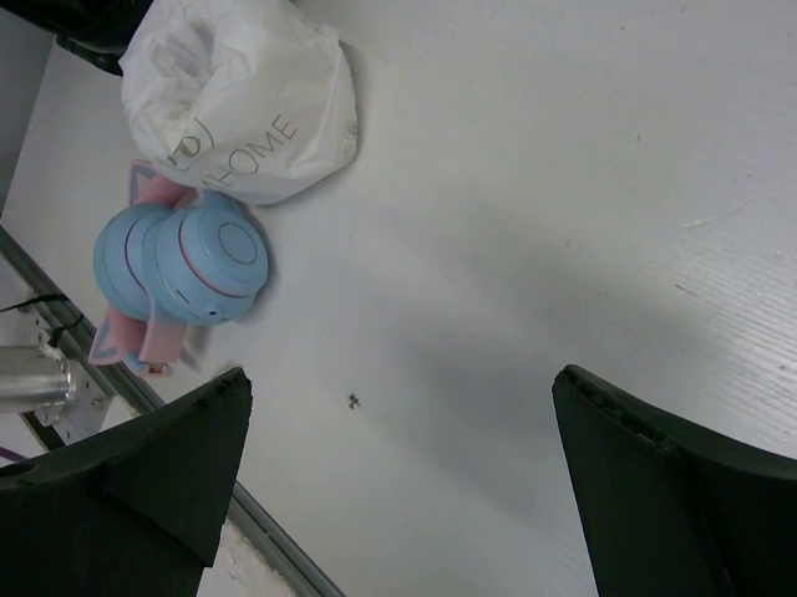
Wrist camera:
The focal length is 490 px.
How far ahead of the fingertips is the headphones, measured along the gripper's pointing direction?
14.3cm
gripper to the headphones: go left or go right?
left
